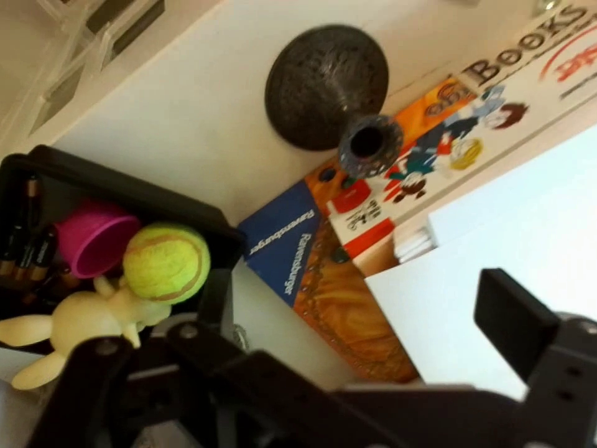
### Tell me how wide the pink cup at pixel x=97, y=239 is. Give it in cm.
Around 5.5 centimetres across.

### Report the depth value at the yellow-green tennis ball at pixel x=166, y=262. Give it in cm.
I'd estimate 31.8 centimetres.

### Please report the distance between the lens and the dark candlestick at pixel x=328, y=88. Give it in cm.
Roughly 31.7 centimetres from the viewpoint.

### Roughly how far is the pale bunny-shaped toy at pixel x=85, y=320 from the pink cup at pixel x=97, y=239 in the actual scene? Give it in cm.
7.1 centimetres or so.

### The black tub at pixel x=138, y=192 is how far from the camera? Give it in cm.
Looks like 31.2 centimetres.

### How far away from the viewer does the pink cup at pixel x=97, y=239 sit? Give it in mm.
I'd estimate 334 millimetres.

